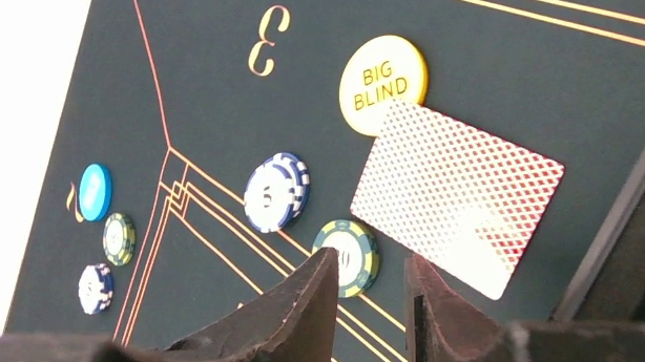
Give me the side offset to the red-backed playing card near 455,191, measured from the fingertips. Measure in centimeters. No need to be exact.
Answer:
My estimate is 4 cm right.
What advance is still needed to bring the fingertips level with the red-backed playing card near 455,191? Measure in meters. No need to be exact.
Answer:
Something like 0.05 m.
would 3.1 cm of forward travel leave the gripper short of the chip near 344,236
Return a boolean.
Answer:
true
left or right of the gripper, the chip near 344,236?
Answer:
For the chip near 344,236, it's left.
